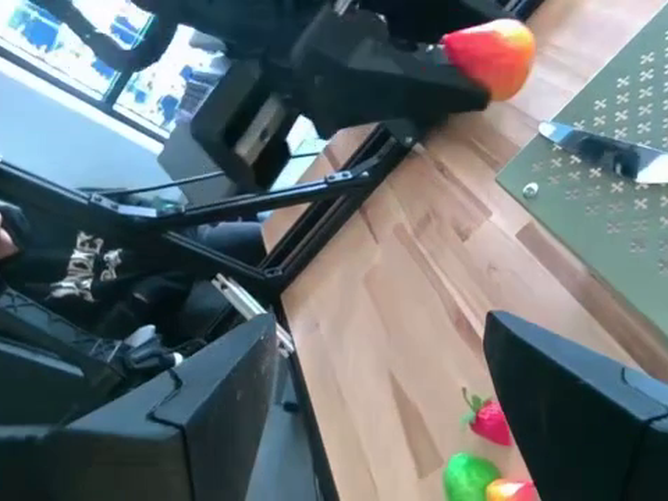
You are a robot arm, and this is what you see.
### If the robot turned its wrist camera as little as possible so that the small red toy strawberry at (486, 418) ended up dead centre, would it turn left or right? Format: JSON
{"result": "right"}

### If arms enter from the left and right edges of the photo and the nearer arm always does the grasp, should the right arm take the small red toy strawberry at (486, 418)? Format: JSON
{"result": "yes"}

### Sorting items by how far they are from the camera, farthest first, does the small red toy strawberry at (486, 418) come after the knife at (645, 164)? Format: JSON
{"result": "no"}

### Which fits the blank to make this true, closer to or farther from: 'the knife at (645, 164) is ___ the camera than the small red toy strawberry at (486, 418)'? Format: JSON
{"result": "closer to"}

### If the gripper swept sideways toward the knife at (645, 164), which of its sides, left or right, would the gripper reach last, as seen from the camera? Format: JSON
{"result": "right"}

